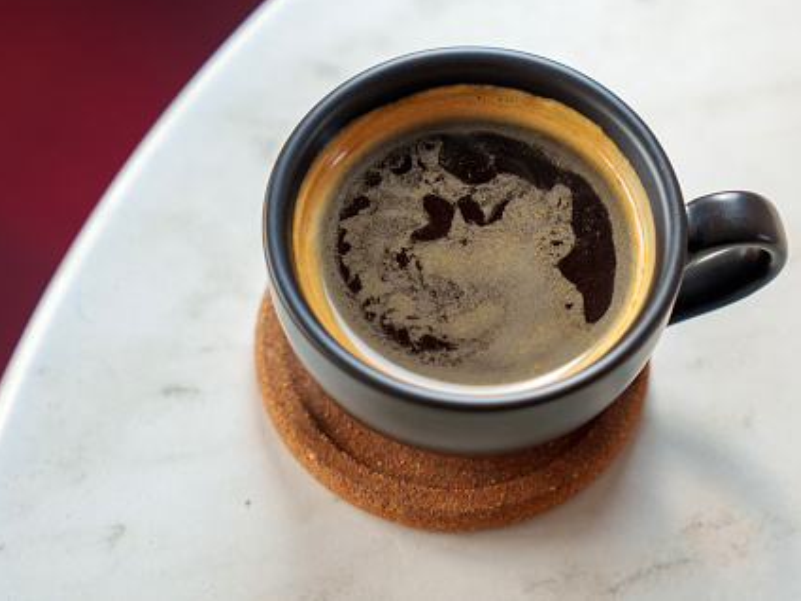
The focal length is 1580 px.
Question: depth from camera for the coffee crema foam seen at [475, 240]
Use m.
Answer: 0.37

Question: What's the distance between the coffee crema foam seen at [475, 240] and point [204, 433] (m)?
Answer: 0.09

Question: Could you figure out which of the round coaster seen at [429, 471] and the black ceramic mug seen at [550, 407] is farther away?
Answer: round coaster

Question: how far between the round coaster seen at [429, 471] and the black ceramic mug seen at [550, 407]
Use m.
Answer: 0.06

Question: How much distance lies between point [146, 460] and the mug rim seen at [444, 72], point to point (m)?
Answer: 0.12

Question: How far do you reckon the coffee cup seen at [490, 248] is from point [565, 312] (m)?
Answer: 0.02

Question: what depth is the mug rim seen at [444, 72] at
Use m.
Answer: 0.37

